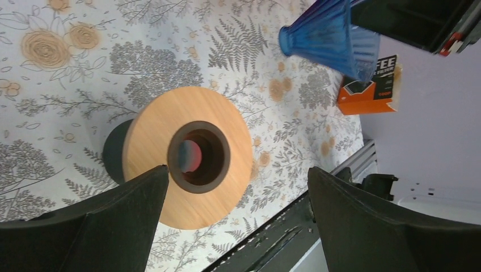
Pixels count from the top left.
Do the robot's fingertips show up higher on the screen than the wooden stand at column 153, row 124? no
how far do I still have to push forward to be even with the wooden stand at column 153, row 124 4.2 centimetres
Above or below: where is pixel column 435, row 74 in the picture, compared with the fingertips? above
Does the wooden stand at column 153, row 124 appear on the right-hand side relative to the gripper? no
